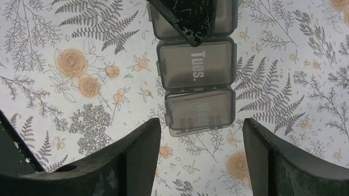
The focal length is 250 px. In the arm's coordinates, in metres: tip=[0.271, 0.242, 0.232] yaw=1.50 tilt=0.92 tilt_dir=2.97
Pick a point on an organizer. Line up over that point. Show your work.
Organizer: pixel (195, 66)
Where the gripper would land: (199, 125)
Gap right in the picture ≈ -0.005 m
Gap up in the picture ≈ 0.033 m
Picture right, in the arm's axes = (cos(yaw), sin(yaw)) = (cos(1.50), sin(1.50)) = (0.071, 0.997)
Picture up, in the arm's axes = (-sin(yaw), cos(yaw)) = (-0.997, 0.071)
Move = gap right × picture right + gap up × picture up = -0.005 × (0.071, 0.997) + 0.033 × (-0.997, 0.071) = (-0.033, -0.003) m
Target = tip + move = (0.271, 0.242) + (-0.033, -0.003) = (0.238, 0.239) m
Distance to move = √((-0.033)² + (-0.003)²) = 0.033 m
Already lined up (within 0.02 m)? 0.033 ≥ 0.02, so no
